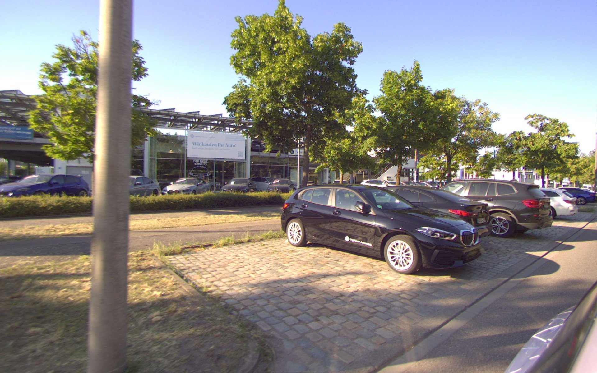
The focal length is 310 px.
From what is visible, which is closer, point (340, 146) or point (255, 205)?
point (255, 205)

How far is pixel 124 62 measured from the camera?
2.13m

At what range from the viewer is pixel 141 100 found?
2274 millimetres

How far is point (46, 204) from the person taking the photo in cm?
1029

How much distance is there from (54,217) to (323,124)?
9583mm

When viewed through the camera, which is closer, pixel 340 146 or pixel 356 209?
pixel 356 209

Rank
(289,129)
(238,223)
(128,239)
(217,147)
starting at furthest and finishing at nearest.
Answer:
(217,147) → (289,129) → (238,223) → (128,239)

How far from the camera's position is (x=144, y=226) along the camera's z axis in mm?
8537

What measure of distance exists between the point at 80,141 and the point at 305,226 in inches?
380

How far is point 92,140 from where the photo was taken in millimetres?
11478

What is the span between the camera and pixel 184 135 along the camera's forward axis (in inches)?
1156

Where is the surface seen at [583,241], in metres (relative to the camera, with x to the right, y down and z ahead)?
(7.91, 1.54, 8.46)

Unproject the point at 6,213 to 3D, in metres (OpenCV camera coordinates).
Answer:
(-8.94, 0.91, 9.60)

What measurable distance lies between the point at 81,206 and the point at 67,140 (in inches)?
89.6

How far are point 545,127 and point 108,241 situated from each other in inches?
1109

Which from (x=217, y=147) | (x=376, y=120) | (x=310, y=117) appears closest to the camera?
(x=310, y=117)

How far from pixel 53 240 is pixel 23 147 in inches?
1145

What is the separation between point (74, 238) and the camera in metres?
6.84

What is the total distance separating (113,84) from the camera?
2.10 metres

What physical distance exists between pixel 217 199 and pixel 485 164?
81.8 ft

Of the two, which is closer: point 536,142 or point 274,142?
point 274,142

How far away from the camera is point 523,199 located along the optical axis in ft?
28.4

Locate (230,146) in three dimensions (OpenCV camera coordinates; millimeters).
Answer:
(-6384, -3524, 30926)
